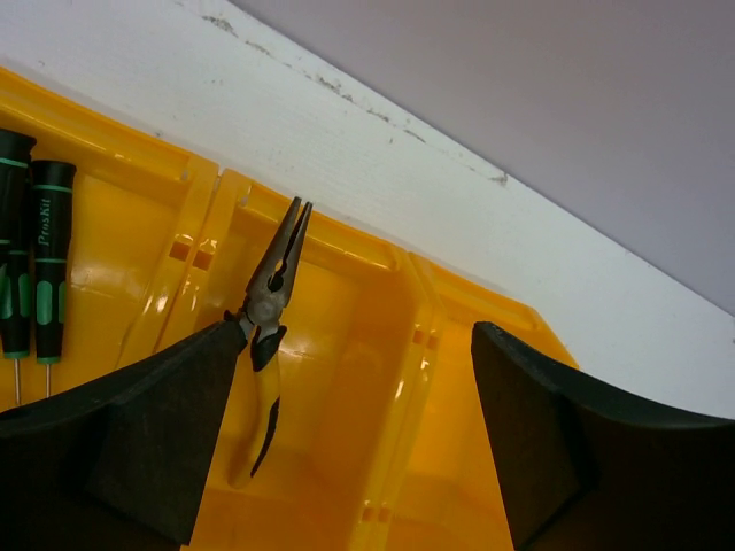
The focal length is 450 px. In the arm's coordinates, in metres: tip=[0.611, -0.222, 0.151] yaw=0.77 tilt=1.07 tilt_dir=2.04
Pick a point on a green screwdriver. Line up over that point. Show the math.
Green screwdriver: pixel (52, 177)
Going straight down, the gripper lands at: (272, 330)
Offset right in the picture ≈ -0.102 m
Offset up in the picture ≈ 0.072 m
Picture right, in the arm's axes = (cos(yaw), sin(yaw)) = (cos(0.77), sin(0.77)) = (0.718, 0.696)
Picture up, in the arm's axes = (-sin(yaw), cos(yaw)) = (-0.696, 0.718)
Move = offset right × picture right + offset up × picture up = -0.102 × (0.718, 0.696) + 0.072 × (-0.696, 0.718) = (-0.123, -0.019) m
Goal = tip + move = (0.611, -0.222) + (-0.123, -0.019) = (0.488, -0.241) m
Distance to move = √((-0.123)² + (-0.019)²) = 0.124 m
Already lined up (within 0.02 m)? 0.124 ≥ 0.02, so no
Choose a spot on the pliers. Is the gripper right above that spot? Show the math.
Pliers: pixel (269, 289)
Going straight down, the gripper lands at: (272, 330)
Offset right in the picture ≈ -0.003 m
Offset up in the picture ≈ 0.021 m
Picture right, in the arm's axes = (cos(yaw), sin(yaw)) = (cos(0.77), sin(0.77)) = (0.718, 0.696)
Picture up, in the arm's axes = (-sin(yaw), cos(yaw)) = (-0.696, 0.718)
Move = offset right × picture right + offset up × picture up = -0.003 × (0.718, 0.696) + 0.021 × (-0.696, 0.718) = (-0.017, 0.013) m
Goal = tip + move = (0.611, -0.222) + (-0.017, 0.013) = (0.594, -0.209) m
Distance to move = √((-0.017)² + 0.013²) = 0.021 m
Lined up (within 0.02 m)? 0.021 ≥ 0.02, so no
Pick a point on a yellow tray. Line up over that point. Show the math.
Yellow tray: pixel (379, 462)
Going straight down, the gripper lands at: (272, 330)
Offset right in the picture ≈ 0.043 m
Offset up in the picture ≈ -0.063 m
Picture right, in the arm's axes = (cos(yaw), sin(yaw)) = (cos(0.77), sin(0.77)) = (0.718, 0.696)
Picture up, in the arm's axes = (-sin(yaw), cos(yaw)) = (-0.696, 0.718)
Move = offset right × picture right + offset up × picture up = 0.043 × (0.718, 0.696) + (-0.063) × (-0.696, 0.718) = (0.075, -0.015) m
Goal = tip + move = (0.611, -0.222) + (0.075, -0.015) = (0.686, -0.237) m
Distance to move = √(0.075² + (-0.015)²) = 0.076 m
Already lined up (within 0.02 m)? 0.076 ≥ 0.02, so no
